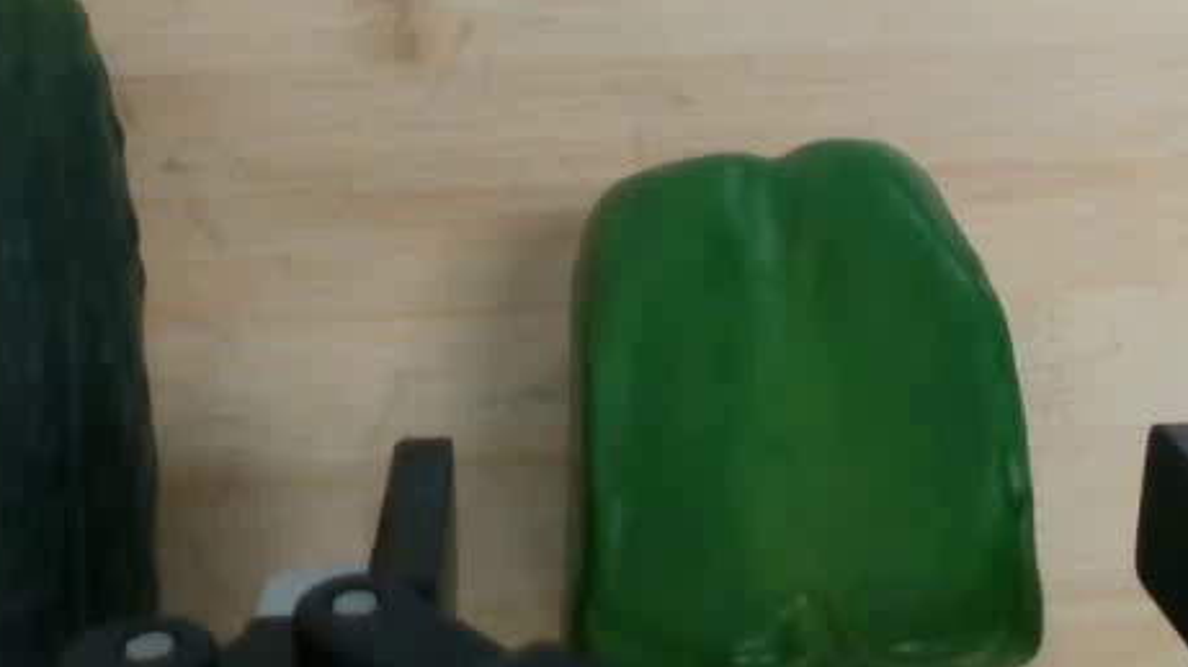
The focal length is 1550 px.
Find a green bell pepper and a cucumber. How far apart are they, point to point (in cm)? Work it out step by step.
Green bell pepper: at (805, 469), depth ≈ 20.1 cm
Cucumber: at (14, 441), depth ≈ 22.3 cm
Difference in the image plane ≈ 10.9 cm
Depth difference = 22.3 − 20.1 = 2.2 cm
Distance = √(difference in the image plane² + depth difference²) = √(10.9² + 2.2²) = 11.1 cm
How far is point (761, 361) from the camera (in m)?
0.207
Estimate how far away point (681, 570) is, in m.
0.196
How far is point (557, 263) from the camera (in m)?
0.271
